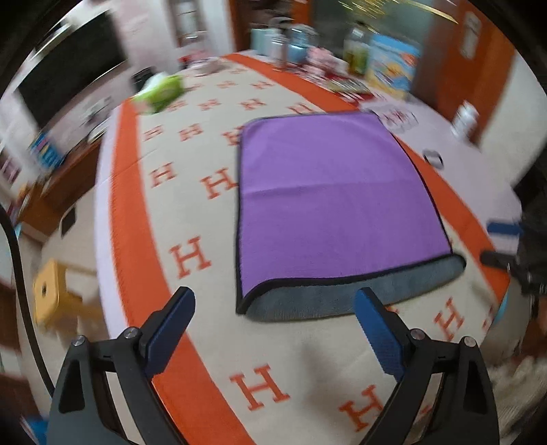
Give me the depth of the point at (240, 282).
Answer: 22.4 centimetres
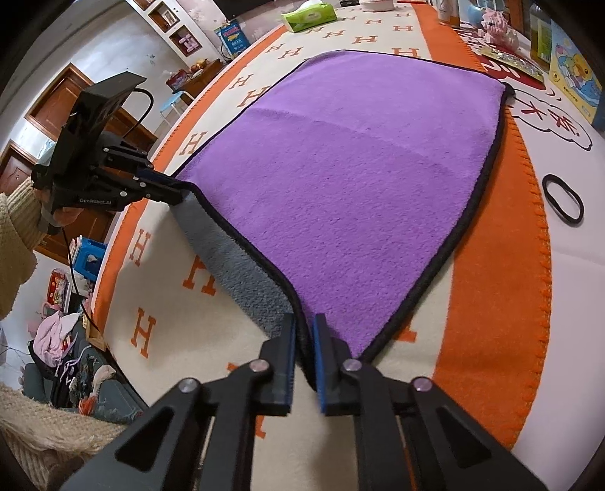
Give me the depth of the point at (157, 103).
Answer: 227.4 centimetres
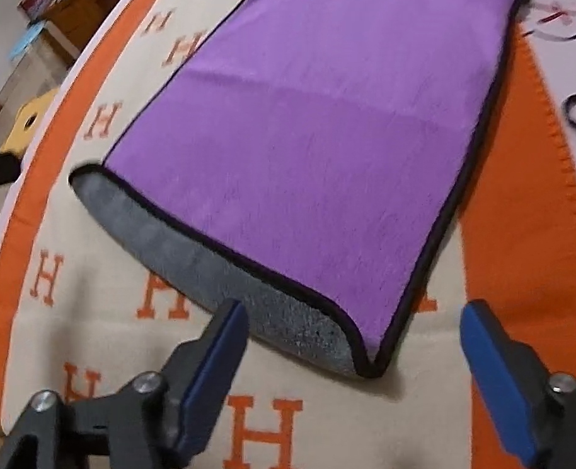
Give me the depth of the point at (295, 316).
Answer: 18.6 centimetres
